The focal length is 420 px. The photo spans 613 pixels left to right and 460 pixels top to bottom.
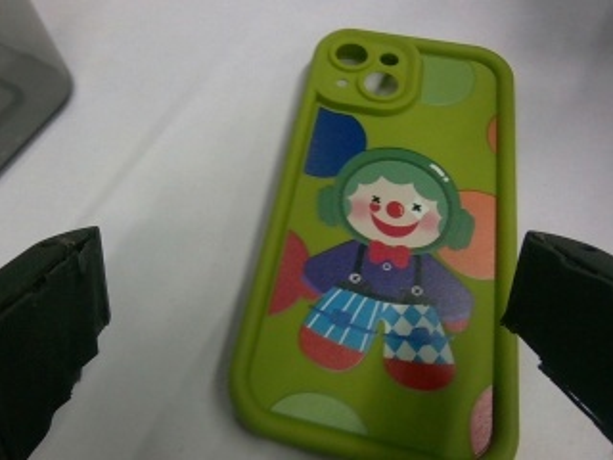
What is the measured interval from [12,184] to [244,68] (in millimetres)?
103

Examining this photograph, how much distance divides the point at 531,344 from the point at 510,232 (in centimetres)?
5.4

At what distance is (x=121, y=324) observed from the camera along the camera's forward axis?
12.6cm

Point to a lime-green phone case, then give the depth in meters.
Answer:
[380, 259], 0.128 meters

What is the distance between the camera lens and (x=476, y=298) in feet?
0.41

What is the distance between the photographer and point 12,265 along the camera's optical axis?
0.07 m

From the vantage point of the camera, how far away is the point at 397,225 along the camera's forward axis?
0.13 metres

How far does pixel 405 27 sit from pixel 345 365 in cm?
15.2

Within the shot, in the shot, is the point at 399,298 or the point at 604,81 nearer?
the point at 399,298

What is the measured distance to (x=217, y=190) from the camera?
149 millimetres

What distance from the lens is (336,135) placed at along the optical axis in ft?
0.49

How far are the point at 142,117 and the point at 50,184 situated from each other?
4.4 centimetres

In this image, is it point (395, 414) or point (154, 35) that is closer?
point (395, 414)

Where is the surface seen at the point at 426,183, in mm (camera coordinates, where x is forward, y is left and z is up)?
(141, -39, 15)

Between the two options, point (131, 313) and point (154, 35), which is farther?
point (154, 35)

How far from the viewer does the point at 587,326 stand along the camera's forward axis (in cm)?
7.6

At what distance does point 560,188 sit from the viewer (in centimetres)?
15.6

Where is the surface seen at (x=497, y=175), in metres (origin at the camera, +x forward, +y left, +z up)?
(0.145, -0.063, 0.018)
